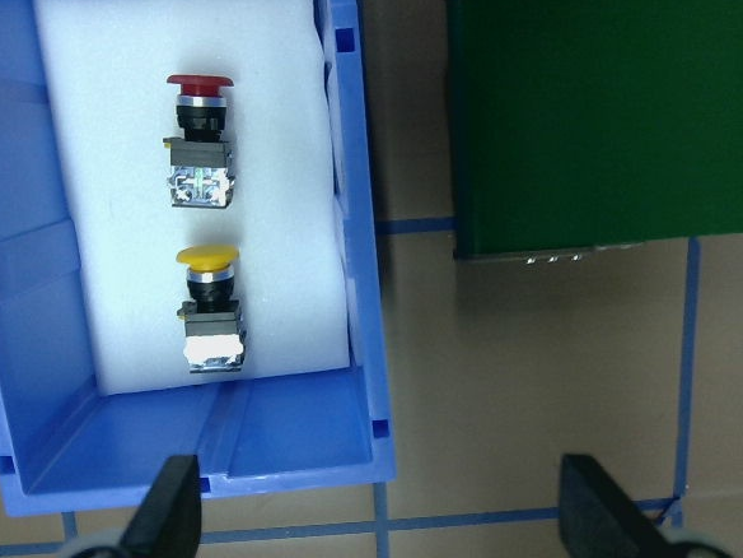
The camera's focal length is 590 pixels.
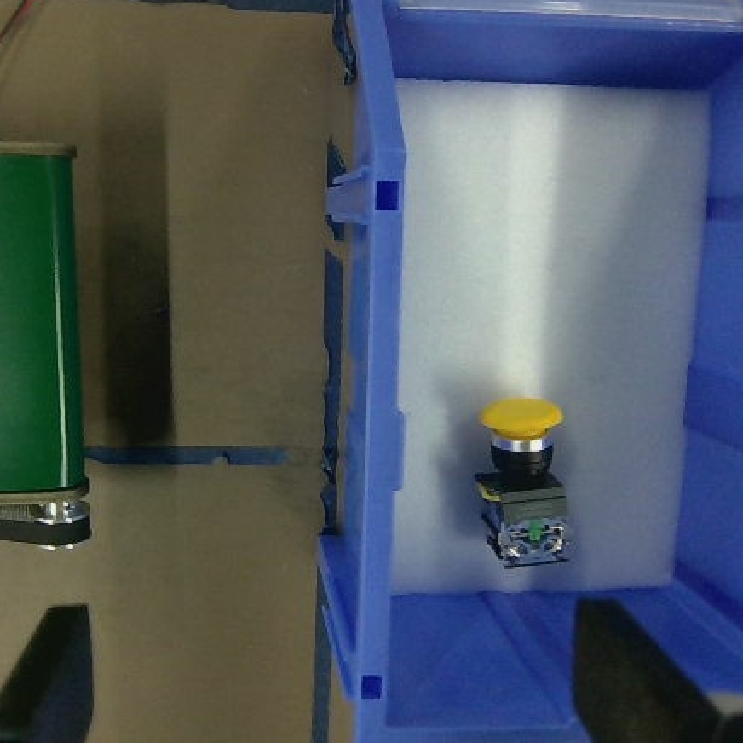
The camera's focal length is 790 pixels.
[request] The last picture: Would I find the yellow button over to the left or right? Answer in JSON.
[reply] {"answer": "right"}
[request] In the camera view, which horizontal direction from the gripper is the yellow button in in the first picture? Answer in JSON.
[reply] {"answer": "left"}
